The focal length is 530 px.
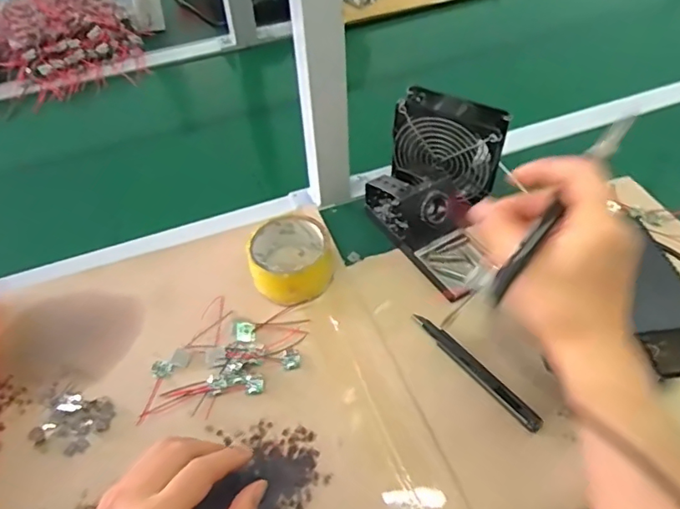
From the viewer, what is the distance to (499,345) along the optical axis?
0.52 metres

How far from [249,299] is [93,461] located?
203 millimetres

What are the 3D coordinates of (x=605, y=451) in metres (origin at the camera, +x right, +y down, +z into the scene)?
(0.164, 0.122, 0.331)

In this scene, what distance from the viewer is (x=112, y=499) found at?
0.34m

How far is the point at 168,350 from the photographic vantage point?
0.53 meters

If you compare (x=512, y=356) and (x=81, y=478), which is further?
(x=512, y=356)

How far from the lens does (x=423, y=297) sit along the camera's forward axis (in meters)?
0.56

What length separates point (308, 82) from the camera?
0.53 meters

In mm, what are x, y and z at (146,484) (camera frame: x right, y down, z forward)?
(-126, 150, 348)

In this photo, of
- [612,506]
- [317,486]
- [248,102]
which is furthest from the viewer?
[248,102]

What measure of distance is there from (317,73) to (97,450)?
40.0 cm

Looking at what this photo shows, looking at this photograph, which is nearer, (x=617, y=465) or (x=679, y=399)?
(x=617, y=465)

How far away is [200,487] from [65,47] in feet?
2.69

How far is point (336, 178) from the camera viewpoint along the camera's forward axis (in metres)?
0.63

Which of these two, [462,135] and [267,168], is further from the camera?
[267,168]

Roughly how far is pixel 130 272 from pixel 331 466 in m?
0.31

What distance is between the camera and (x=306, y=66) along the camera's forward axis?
0.52 metres

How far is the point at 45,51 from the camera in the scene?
0.87 meters

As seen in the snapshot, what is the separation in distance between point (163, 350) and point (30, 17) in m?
0.73

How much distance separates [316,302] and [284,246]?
8.2 cm

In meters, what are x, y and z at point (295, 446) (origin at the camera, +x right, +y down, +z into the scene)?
(-0.039, 0.166, 0.462)

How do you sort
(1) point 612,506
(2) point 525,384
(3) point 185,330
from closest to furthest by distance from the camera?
(1) point 612,506
(2) point 525,384
(3) point 185,330

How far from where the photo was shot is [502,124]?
23.12 inches
